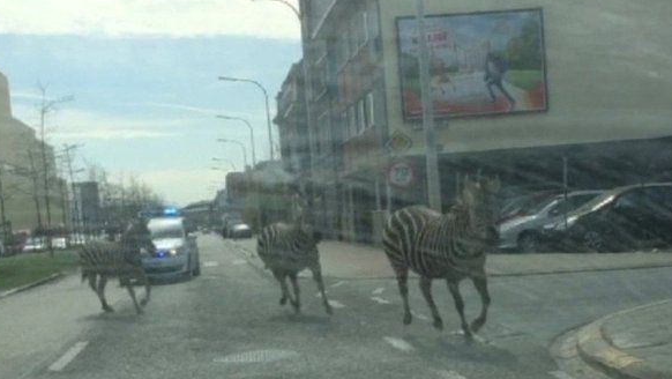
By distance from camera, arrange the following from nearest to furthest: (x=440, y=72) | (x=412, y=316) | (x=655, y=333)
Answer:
(x=655, y=333) < (x=412, y=316) < (x=440, y=72)

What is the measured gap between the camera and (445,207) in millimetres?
36090

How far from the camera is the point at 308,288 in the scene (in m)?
21.5

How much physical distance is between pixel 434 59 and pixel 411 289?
18108mm

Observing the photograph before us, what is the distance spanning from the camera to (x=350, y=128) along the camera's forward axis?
46.2m

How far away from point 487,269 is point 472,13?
1682 cm

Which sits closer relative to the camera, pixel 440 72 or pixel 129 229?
pixel 129 229

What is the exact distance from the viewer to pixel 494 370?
9.68 meters

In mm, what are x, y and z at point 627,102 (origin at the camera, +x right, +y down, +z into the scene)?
(10221, -3056, 37403)

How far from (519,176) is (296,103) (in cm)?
3035

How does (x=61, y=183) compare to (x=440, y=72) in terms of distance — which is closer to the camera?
(x=440, y=72)

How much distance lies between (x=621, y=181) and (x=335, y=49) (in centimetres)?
1557

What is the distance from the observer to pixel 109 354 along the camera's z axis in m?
12.3

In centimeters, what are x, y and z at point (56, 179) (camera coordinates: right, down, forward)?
(-1296, -45, 4919)

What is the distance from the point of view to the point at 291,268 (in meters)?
16.3

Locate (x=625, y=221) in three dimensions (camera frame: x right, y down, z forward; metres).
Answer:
(7.13, 0.78, 26.29)

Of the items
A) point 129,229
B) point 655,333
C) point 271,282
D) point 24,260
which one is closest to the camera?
point 655,333

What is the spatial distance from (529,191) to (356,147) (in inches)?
356

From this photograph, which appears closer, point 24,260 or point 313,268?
point 313,268

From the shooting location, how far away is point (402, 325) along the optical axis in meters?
13.6

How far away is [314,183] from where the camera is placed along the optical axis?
171 ft

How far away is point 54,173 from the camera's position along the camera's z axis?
48.4 m

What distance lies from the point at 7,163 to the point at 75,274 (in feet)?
51.8
